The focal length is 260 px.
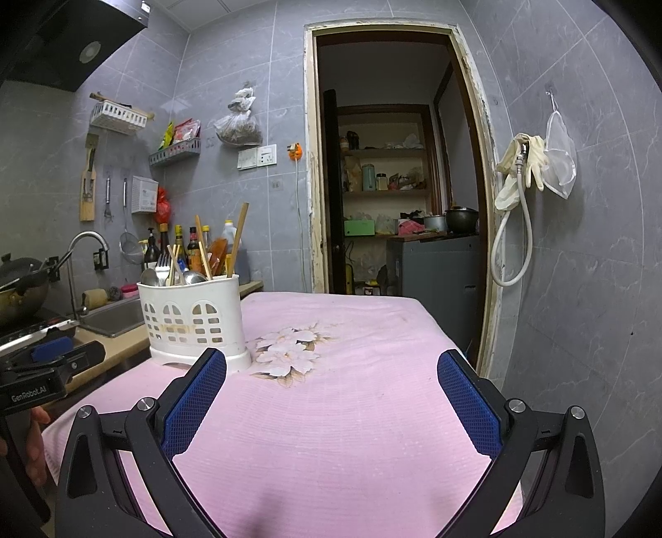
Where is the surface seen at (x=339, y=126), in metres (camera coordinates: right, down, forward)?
(0.108, -1.407, 2.084)

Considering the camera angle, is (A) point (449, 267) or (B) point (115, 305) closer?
(B) point (115, 305)

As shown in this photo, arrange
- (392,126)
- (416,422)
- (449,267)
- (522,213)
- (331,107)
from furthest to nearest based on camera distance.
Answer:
(392,126) → (331,107) → (449,267) → (522,213) → (416,422)

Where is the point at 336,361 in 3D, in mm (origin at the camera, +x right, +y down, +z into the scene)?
(12, 120, 348)

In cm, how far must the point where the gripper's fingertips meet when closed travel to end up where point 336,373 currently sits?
20.5

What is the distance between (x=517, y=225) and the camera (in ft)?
2.55

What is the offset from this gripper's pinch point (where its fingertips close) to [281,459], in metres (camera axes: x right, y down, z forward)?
(-0.039, 0.113, 0.037)

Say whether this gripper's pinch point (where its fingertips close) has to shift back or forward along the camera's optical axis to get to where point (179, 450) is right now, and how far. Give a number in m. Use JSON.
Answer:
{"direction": "back", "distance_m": 0.069}

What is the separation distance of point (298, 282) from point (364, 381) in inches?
28.42

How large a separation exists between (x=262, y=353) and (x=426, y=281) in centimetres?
107.5

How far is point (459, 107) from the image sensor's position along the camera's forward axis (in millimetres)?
1227

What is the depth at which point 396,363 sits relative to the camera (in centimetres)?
32.0

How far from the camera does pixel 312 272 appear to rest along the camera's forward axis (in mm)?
972

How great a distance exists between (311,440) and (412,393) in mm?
124

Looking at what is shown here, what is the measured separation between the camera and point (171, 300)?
298mm

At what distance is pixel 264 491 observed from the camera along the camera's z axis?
0.429 ft

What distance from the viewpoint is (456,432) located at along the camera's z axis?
0.18m

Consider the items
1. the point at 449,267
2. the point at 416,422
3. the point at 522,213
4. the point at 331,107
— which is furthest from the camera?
the point at 331,107

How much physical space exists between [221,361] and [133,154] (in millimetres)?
1210

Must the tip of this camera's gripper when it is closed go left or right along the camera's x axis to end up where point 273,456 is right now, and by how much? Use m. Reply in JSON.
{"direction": "left", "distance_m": 0.046}

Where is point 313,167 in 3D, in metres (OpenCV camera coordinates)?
(-0.056, -0.416, 0.911)

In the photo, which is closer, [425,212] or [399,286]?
[399,286]

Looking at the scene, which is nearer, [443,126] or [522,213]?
[522,213]

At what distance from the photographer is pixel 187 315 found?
30.1 cm

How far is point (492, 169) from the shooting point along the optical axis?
2.575 feet

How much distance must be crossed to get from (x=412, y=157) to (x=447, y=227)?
100.8 centimetres

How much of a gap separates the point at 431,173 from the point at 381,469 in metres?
2.20
